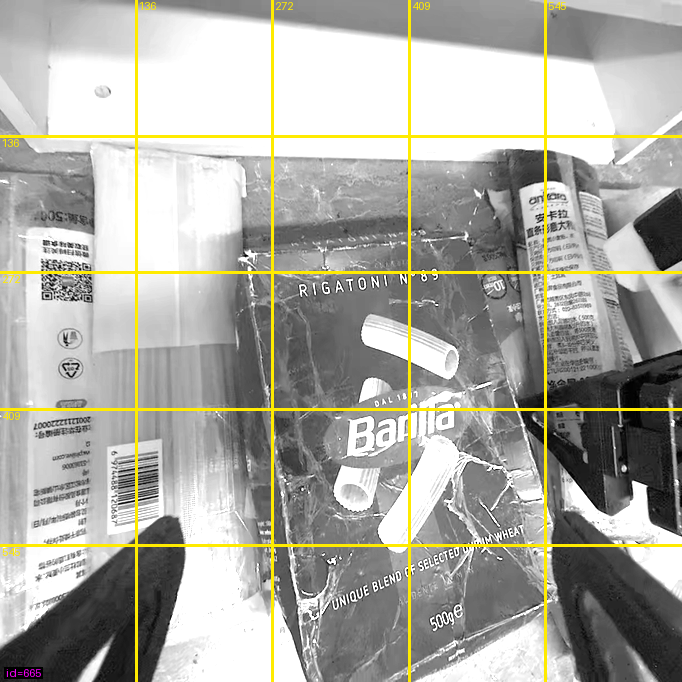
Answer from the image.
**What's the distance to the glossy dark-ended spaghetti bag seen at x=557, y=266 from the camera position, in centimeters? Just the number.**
27.5

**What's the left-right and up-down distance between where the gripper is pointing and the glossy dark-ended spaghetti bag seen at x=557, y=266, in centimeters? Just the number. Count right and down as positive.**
(+13.8, -0.2)

